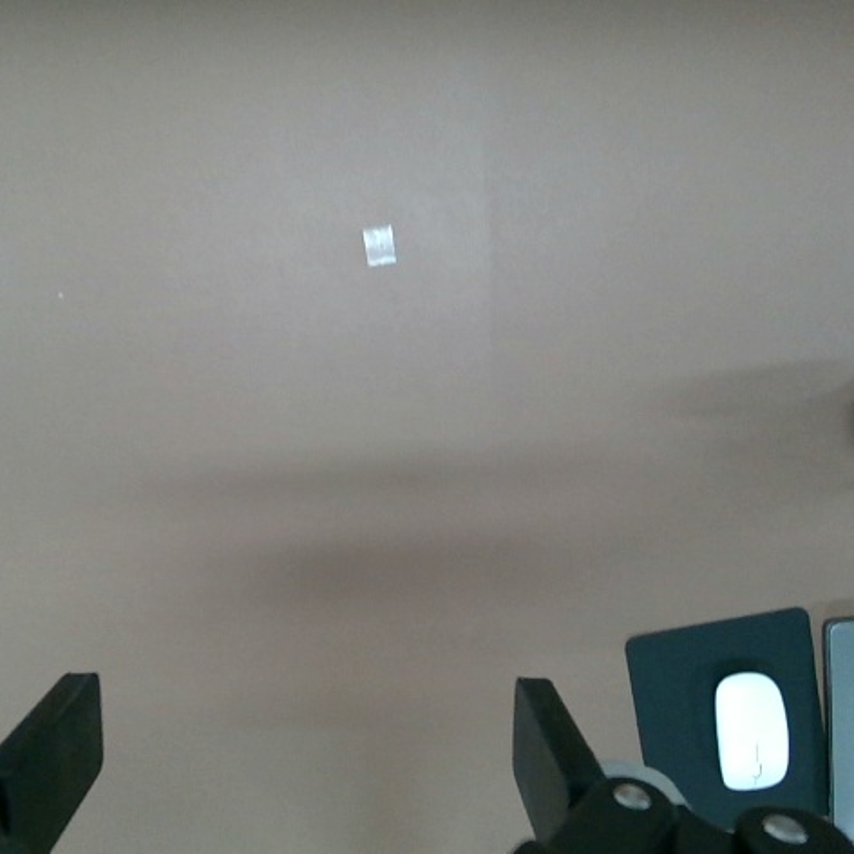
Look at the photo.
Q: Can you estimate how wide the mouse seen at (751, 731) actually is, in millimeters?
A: 61 millimeters
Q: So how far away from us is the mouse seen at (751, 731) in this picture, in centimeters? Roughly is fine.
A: 62 centimeters
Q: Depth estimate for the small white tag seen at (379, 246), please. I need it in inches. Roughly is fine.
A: 23 inches
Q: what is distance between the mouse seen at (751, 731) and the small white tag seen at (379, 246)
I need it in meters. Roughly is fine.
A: 0.54 meters
